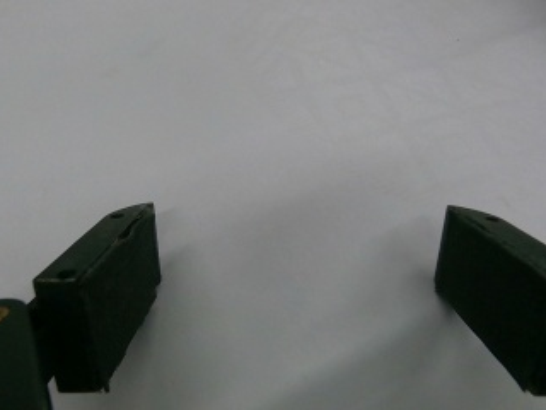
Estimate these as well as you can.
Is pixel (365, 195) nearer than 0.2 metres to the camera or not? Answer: Yes.
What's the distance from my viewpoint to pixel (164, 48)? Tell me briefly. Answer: About 0.151 metres.
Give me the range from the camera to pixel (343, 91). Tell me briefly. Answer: 0.142 metres.
